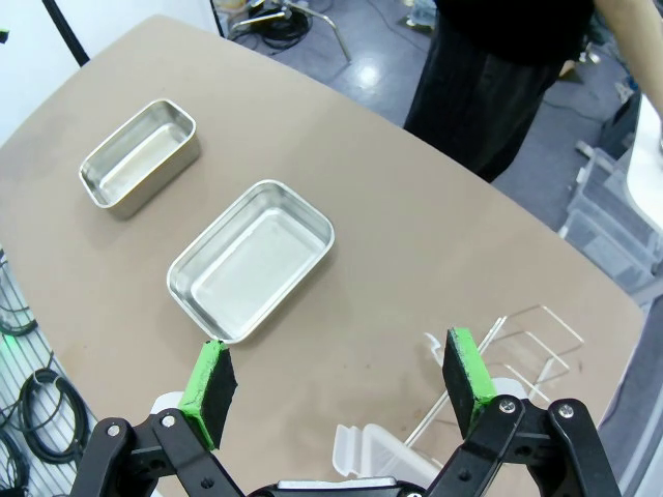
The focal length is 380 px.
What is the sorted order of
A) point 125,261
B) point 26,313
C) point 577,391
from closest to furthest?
point 577,391 < point 125,261 < point 26,313

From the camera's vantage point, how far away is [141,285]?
0.462 meters

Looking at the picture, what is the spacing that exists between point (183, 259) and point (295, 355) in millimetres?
172

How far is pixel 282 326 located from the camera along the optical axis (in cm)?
43.7

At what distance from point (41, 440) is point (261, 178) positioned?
63.9 centimetres

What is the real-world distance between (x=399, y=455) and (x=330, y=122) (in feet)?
1.507

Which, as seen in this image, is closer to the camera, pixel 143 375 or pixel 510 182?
pixel 143 375

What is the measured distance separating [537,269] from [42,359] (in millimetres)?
850

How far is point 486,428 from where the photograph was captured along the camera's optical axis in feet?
0.256

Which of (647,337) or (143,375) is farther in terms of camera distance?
(647,337)

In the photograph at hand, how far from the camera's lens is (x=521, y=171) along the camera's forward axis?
1.561 meters

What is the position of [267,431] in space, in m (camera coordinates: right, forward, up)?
(-0.072, 0.392, -0.197)

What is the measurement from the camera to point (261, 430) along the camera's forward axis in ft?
1.287

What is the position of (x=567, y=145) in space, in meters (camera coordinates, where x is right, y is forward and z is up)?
(1.207, 1.614, 0.574)

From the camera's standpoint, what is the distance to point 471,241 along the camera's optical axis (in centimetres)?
46.9

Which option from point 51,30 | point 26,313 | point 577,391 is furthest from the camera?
point 51,30

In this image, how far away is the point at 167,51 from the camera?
2.143 feet

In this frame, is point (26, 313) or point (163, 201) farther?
point (26, 313)

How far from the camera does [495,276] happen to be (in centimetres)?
45.0

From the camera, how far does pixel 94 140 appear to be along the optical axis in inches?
22.40

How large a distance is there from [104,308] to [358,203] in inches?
14.94

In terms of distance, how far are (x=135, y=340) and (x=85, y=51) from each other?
1.114 meters

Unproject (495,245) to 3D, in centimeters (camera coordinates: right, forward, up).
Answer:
(21.6, 46.6, 1.5)
